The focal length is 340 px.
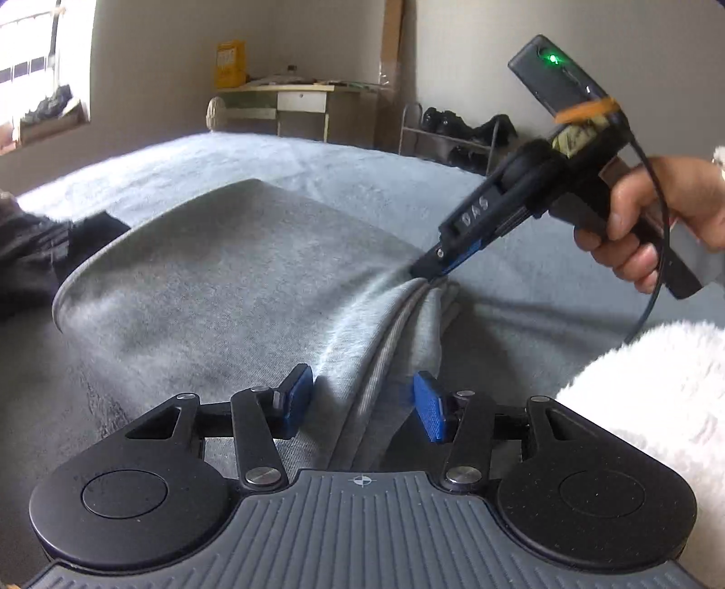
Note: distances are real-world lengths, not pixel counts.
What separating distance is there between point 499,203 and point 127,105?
1.769 m

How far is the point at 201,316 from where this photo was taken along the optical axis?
178mm

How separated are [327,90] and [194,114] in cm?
78.9

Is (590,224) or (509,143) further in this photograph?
(509,143)

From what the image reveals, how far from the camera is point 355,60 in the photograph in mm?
1519

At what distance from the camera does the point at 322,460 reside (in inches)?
4.93

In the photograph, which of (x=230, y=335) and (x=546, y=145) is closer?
(x=546, y=145)

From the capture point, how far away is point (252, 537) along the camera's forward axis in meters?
0.045

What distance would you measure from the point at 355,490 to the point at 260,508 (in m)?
0.019

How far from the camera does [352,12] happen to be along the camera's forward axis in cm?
137.0

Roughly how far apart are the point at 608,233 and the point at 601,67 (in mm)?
1623

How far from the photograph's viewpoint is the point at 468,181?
65.0 cm

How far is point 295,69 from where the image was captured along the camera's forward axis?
1630mm

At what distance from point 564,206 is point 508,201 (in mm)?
41

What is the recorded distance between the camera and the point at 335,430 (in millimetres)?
133

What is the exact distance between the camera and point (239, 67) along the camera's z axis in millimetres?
1384

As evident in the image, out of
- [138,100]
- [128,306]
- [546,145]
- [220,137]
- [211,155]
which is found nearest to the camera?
[546,145]

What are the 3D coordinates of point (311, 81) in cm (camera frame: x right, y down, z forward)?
(-27.1, -112.6, 148.7)

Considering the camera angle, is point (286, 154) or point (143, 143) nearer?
point (286, 154)

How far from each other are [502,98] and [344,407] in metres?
1.671

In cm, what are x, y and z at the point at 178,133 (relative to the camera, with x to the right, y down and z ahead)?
(-97.0, -86.5, 143.2)

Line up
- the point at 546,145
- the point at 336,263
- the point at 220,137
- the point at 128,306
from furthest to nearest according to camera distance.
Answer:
the point at 220,137, the point at 336,263, the point at 128,306, the point at 546,145

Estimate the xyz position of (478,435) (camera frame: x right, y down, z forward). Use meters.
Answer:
(0.028, 0.033, 0.075)
